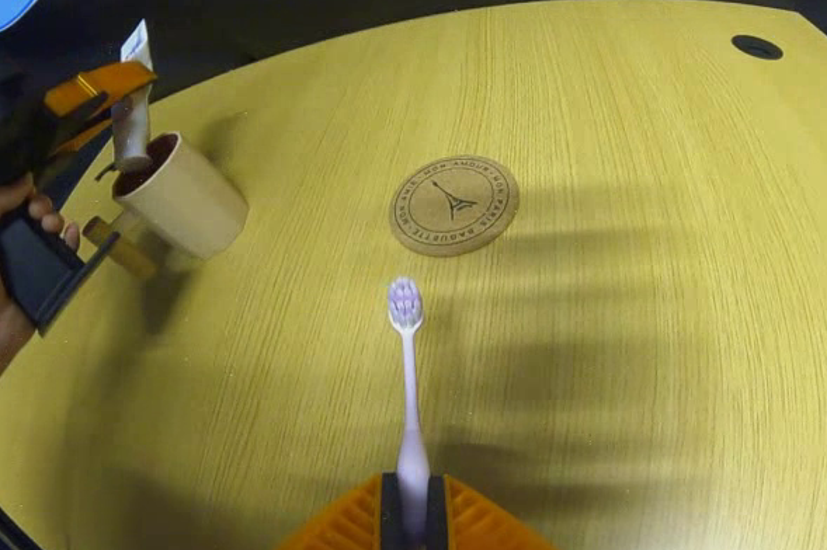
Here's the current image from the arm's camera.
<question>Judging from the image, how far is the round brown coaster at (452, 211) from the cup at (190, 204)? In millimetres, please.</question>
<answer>205 millimetres</answer>
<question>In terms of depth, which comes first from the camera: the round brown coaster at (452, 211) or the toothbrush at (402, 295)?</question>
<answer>the toothbrush</answer>
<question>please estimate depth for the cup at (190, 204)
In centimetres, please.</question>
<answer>32.9 centimetres</answer>
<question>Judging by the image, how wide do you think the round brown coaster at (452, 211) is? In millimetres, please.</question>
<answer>94 millimetres</answer>
